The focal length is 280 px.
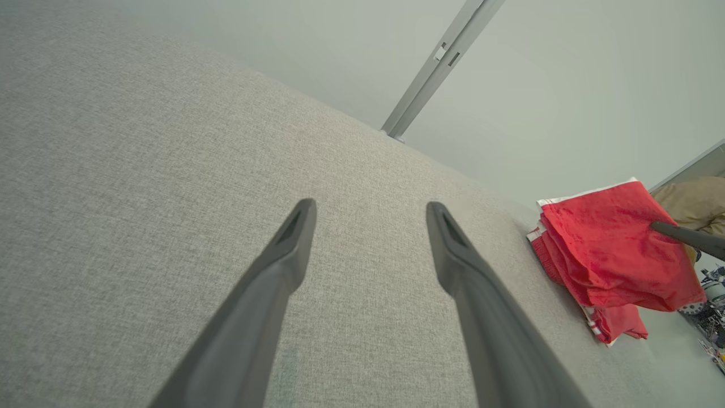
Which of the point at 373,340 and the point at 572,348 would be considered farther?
the point at 572,348

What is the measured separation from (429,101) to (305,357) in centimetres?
66.1

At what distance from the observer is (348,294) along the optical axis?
194 millimetres

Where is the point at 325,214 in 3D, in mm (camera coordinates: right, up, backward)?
(-29, -14, -231)

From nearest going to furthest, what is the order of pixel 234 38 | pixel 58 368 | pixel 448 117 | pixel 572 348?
pixel 58 368 → pixel 572 348 → pixel 234 38 → pixel 448 117

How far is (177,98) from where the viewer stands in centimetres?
23.0

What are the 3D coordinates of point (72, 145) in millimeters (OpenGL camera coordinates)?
(-175, 32, -160)

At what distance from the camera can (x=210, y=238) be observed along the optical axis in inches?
6.64

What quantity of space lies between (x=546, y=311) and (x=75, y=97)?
18.55 inches

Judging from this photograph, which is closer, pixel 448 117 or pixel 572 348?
pixel 572 348

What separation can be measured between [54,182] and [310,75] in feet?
1.77

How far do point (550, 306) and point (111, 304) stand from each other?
39.8 cm

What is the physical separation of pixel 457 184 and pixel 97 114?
1.312 feet

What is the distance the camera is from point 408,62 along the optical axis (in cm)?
61.8

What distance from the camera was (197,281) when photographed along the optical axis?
0.15 metres

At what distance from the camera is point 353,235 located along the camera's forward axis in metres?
0.23

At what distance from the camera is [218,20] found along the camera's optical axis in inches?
20.00

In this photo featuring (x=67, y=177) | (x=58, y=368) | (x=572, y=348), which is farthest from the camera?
(x=572, y=348)

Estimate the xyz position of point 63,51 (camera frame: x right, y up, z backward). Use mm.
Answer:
(-233, 115, -202)

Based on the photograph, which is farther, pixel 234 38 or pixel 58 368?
pixel 234 38

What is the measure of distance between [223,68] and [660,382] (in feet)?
2.29

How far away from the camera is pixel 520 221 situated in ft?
1.46

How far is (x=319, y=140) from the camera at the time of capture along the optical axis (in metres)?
0.30
